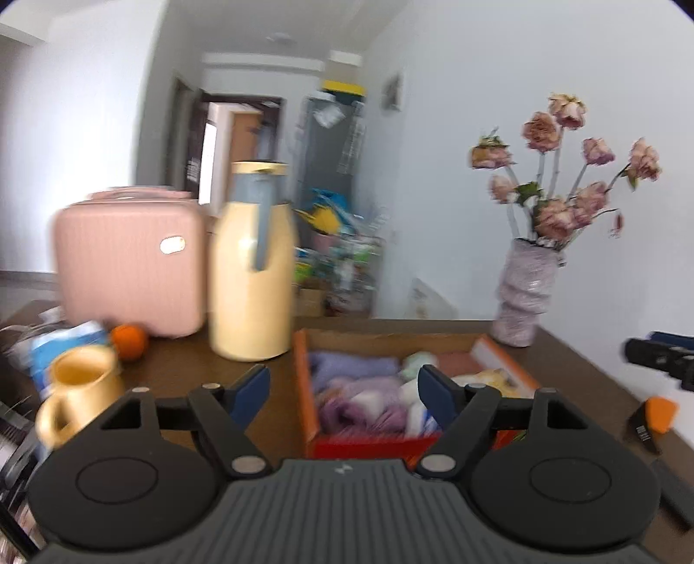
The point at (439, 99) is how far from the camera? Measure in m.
1.45 metres
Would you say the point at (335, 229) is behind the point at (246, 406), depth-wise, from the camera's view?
yes
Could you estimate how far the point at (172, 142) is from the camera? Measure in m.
3.00 metres
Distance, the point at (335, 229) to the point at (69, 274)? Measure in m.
2.27 metres
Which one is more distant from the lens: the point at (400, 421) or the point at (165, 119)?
the point at (165, 119)
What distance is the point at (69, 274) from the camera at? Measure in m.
0.40 metres
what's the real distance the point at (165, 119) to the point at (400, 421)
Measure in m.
3.47 metres
